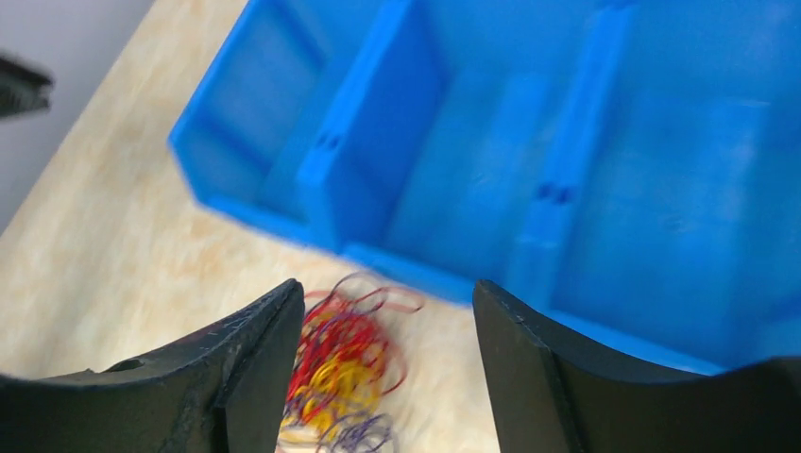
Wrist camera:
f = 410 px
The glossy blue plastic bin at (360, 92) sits 0.183 m from the gripper's fingertips.
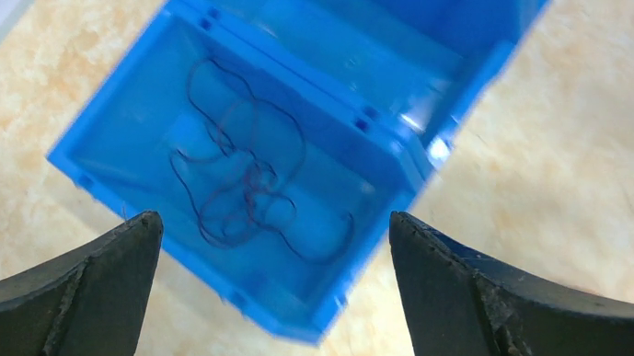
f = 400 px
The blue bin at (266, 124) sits 0.242 m from the gripper's fingertips.
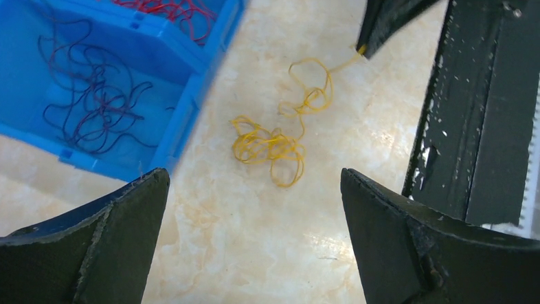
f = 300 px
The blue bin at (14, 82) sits 0.370 m from the gripper's fingertips.
